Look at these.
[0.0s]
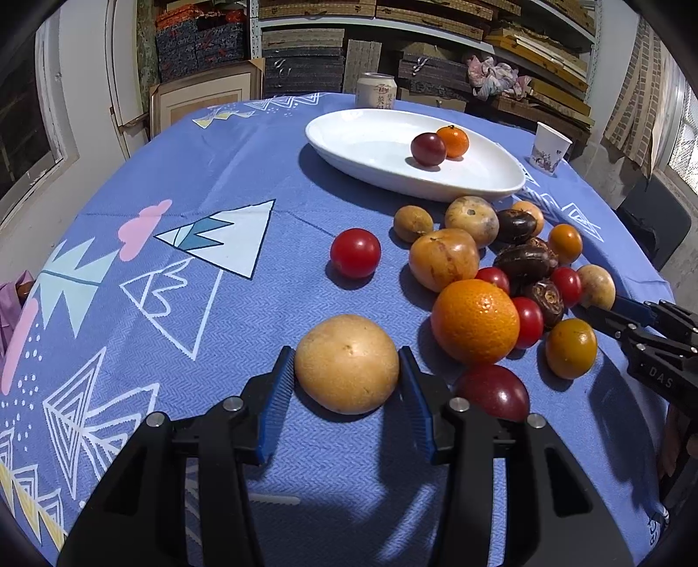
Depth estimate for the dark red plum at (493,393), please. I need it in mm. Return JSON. {"value_mm": 89}
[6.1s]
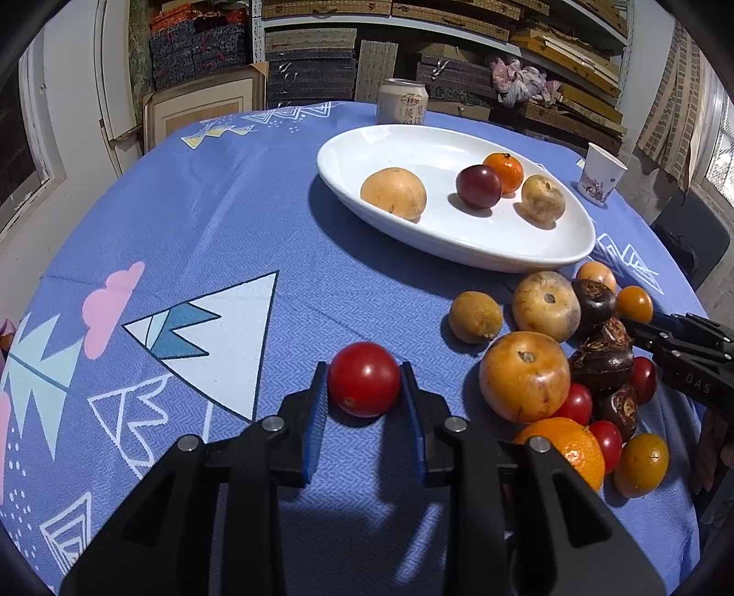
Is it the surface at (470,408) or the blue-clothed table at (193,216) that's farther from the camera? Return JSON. {"value": "blue-clothed table at (193,216)"}
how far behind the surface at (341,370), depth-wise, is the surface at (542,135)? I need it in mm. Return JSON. {"value_mm": 877}
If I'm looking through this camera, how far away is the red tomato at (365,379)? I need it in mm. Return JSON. {"value_mm": 105}
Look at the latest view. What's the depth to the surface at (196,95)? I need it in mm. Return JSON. {"value_mm": 822}
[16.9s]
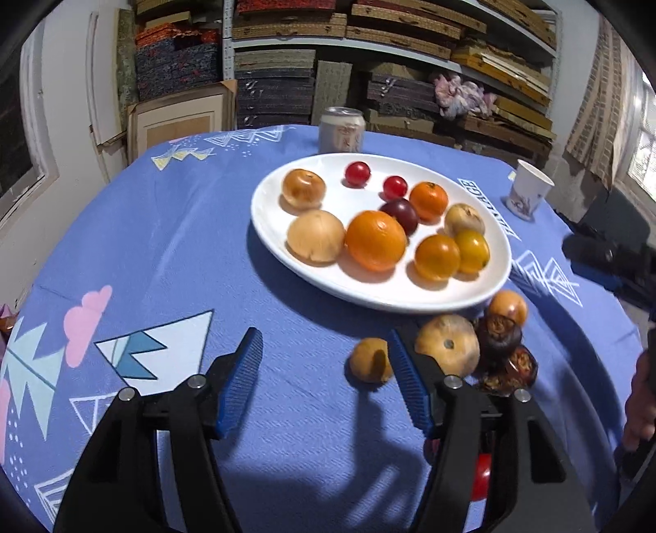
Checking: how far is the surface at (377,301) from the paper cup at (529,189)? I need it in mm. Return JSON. {"value_mm": 354}
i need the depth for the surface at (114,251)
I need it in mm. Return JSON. {"value_mm": 201}
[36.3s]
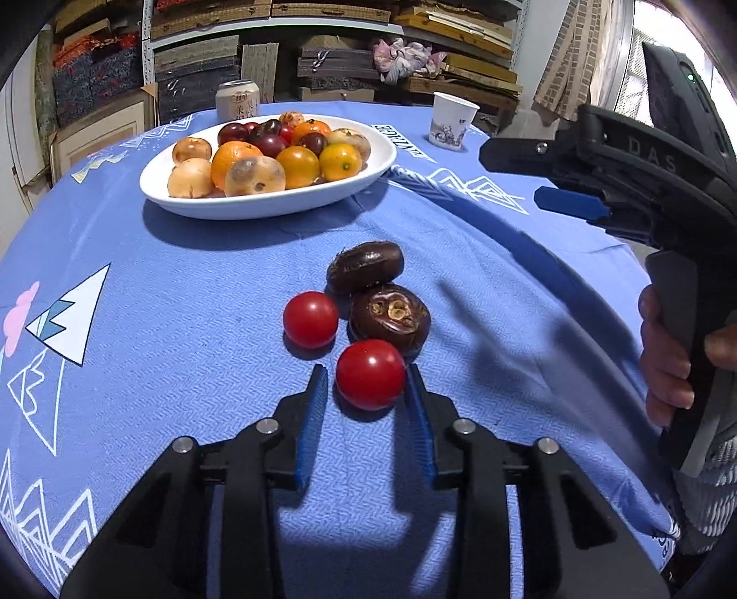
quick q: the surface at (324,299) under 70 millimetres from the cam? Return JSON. {"value": false}
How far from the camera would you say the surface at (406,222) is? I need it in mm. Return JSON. {"value_mm": 221}
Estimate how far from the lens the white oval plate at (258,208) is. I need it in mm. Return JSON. {"value_mm": 168}
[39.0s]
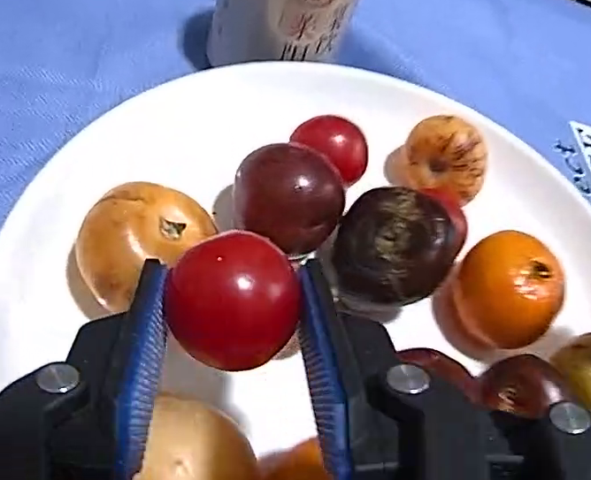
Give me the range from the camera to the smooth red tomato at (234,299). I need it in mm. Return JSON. {"value_mm": 109}
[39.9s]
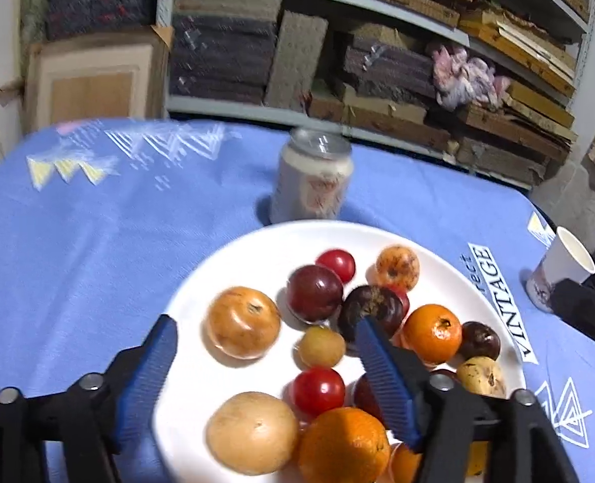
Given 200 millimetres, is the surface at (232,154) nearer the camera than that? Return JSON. {"value": false}
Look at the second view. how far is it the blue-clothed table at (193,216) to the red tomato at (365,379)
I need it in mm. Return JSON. {"value_mm": 206}
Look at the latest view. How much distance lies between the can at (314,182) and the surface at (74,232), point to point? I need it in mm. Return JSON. {"value_mm": 217}
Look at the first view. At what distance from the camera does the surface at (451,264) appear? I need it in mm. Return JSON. {"value_mm": 137}
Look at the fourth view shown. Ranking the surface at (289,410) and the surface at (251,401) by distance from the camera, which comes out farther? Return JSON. {"value": "surface at (251,401)"}
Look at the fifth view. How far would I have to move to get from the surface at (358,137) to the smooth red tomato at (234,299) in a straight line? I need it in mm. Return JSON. {"value_mm": 121}
